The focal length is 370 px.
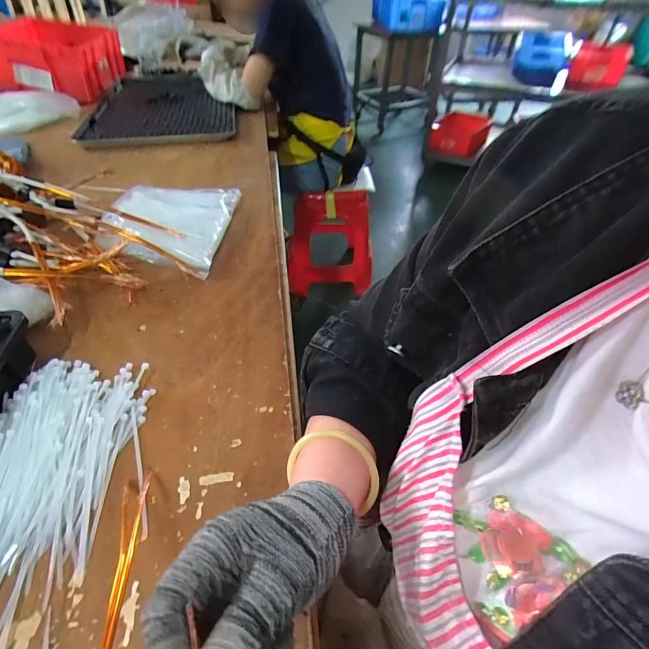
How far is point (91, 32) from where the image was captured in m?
1.31

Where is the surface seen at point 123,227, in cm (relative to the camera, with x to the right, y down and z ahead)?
(-30.7, -14.8, 56.2)

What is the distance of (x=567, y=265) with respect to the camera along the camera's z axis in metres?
0.18

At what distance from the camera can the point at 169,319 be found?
0.51 meters

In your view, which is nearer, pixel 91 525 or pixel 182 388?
pixel 91 525

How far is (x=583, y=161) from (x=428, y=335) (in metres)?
0.13

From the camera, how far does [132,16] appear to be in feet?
4.55

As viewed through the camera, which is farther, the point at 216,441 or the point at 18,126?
the point at 18,126

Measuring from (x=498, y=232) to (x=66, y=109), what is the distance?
1.23 metres

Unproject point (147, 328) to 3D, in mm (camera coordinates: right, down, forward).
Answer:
(-237, 6, 492)

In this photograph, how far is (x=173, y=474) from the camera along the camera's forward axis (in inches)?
14.22

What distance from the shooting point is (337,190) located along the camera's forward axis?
4.782 ft

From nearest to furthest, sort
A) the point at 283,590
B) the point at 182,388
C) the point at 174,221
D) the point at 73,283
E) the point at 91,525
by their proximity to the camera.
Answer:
the point at 283,590 → the point at 91,525 → the point at 182,388 → the point at 73,283 → the point at 174,221

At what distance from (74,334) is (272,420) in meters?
0.30

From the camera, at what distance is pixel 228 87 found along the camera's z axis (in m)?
1.06

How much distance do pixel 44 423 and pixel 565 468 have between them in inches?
17.63

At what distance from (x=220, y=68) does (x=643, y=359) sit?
124.4cm

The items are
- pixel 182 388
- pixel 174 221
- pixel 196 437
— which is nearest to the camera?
pixel 196 437

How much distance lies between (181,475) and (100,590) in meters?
0.10

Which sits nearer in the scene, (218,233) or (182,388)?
(182,388)

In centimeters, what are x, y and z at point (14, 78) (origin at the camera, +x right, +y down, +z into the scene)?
(-88.0, -70.0, 104.5)

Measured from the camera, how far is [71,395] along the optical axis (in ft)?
1.31

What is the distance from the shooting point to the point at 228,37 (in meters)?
1.43
